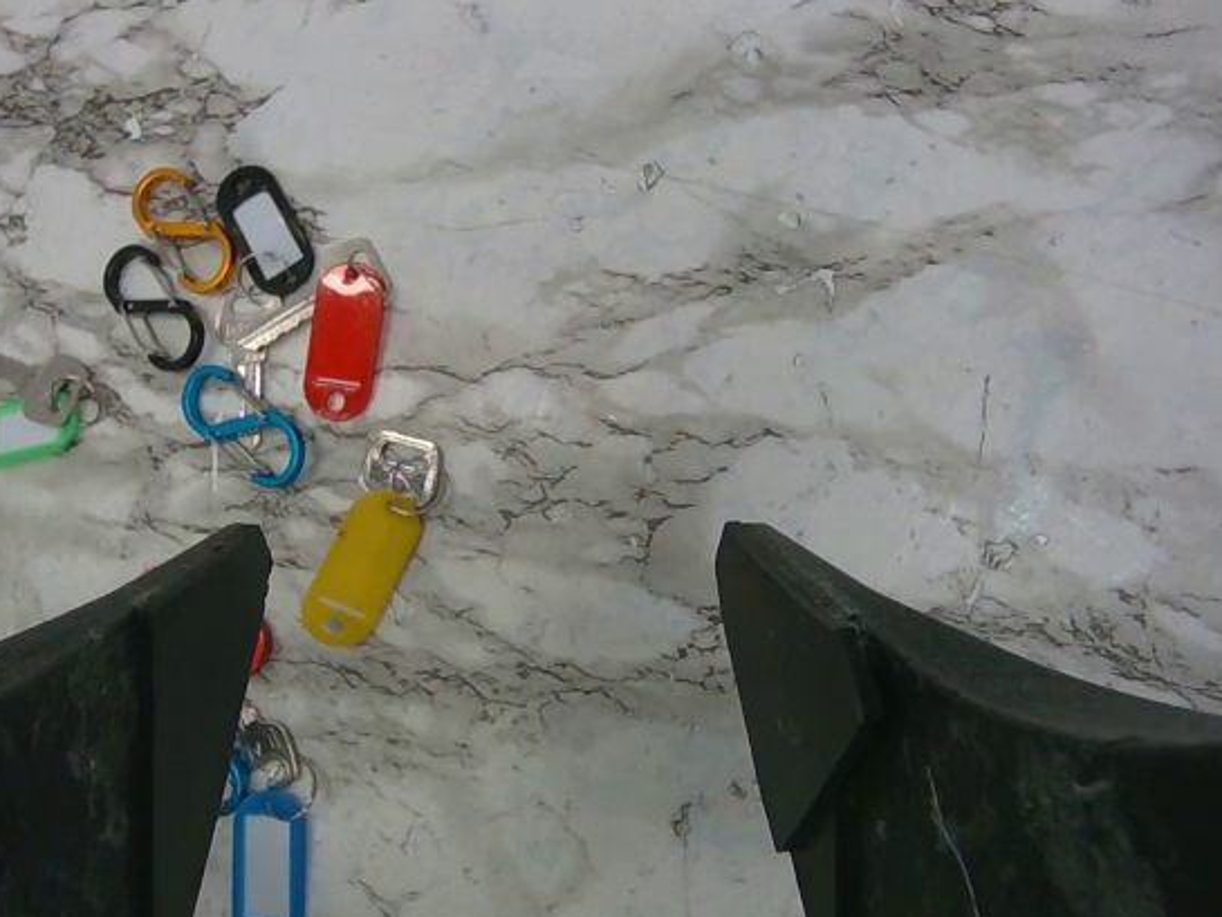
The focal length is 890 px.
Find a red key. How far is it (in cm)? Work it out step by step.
Pixel: (344, 344)
Opposite edges: (333, 420), (357, 265)
Span in the image = sqrt((357 - 333)**2 + (420 - 265)**2) = 157 px
True span ~ 4.8 cm
Depth = focal length * true span / span in the image = 890 * 4.8 / 157 = 27.2 cm
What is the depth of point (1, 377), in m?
0.307
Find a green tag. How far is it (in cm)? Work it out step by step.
Pixel: (1, 438)
Opposite edges: (20, 402), (20, 462)
Span in the image = 462 - 402 = 60 px
True span ~ 2.1 cm
Depth = focal length * true span / span in the image = 890 * 2.1 / 60 = 31.1 cm
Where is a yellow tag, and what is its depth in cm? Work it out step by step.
Pixel: (380, 534)
Opposite edges: (326, 642), (400, 493)
Span in the image = sqrt((400 - 326)**2 + (642 - 493)**2) = 166 px
True span ~ 4.9 cm
Depth = focal length * true span / span in the image = 890 * 4.9 / 166 = 26.3 cm
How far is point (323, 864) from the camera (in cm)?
25.6
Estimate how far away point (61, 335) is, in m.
0.305
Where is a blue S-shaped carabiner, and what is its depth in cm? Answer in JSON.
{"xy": [265, 415], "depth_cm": 27.0}
